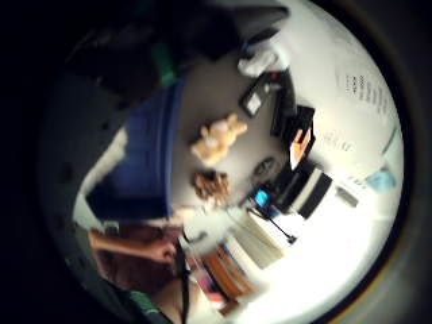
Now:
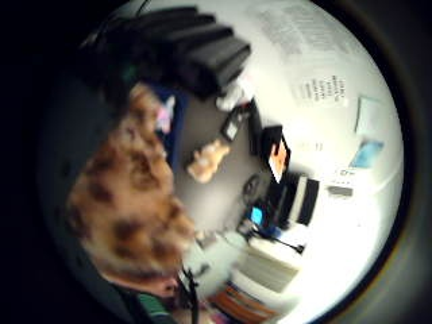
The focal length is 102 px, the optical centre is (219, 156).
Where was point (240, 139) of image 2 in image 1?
[263, 117]
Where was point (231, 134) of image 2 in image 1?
[252, 108]
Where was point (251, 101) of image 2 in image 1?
[286, 71]
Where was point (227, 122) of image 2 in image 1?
[250, 91]
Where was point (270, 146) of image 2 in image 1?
[295, 131]
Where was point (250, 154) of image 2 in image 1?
[271, 133]
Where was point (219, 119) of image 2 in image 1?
[239, 86]
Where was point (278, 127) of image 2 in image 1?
[310, 110]
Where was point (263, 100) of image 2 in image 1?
[299, 73]
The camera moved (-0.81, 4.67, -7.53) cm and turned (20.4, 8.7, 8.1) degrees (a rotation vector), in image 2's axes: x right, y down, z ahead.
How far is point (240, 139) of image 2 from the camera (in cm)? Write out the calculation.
Match in image 1: (263, 117)
Lens distortion: too large to triangulate
Depth by eye: about 53.7 cm
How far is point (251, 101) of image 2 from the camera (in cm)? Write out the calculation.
Match in image 1: (286, 71)
Lens distortion: too large to triangulate
Depth by eye: about 51.3 cm
